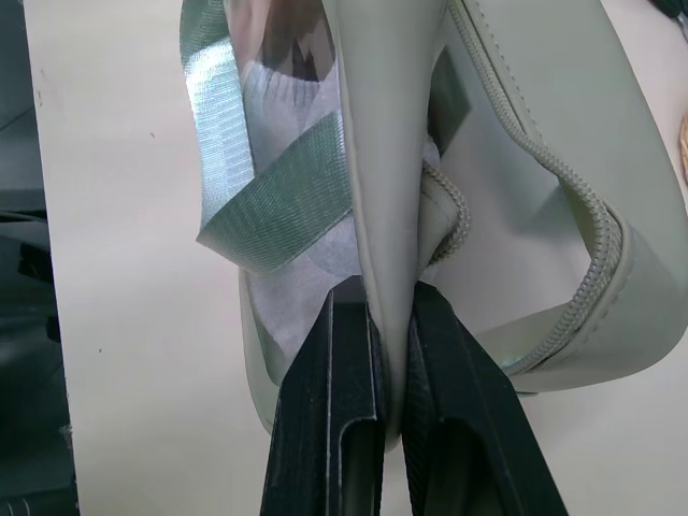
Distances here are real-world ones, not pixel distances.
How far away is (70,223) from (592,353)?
226 millimetres

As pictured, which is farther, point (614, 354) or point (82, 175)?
point (82, 175)

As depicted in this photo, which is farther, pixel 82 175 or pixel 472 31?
pixel 82 175

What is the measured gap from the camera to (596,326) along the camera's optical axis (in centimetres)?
8.0

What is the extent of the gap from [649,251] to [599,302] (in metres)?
0.015

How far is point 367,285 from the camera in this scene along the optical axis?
0.071 metres

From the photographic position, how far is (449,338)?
2.63 inches

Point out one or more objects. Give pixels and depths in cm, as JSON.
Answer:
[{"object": "zipper", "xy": [610, 239], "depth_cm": 7.5}]

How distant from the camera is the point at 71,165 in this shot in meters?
0.220

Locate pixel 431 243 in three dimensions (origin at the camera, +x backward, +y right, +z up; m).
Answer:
(-0.081, 0.018, 0.003)

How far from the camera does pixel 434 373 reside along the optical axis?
0.062 m

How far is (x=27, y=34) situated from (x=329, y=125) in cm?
25.0

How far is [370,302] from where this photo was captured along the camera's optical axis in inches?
2.79

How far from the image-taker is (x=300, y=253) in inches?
4.66

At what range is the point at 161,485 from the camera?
0.608ft

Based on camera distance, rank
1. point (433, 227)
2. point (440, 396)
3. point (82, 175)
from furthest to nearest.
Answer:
point (82, 175)
point (433, 227)
point (440, 396)

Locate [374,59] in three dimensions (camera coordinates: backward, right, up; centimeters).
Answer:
(-7.2, 0.6, 3.3)

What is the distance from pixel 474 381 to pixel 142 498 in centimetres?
18.1
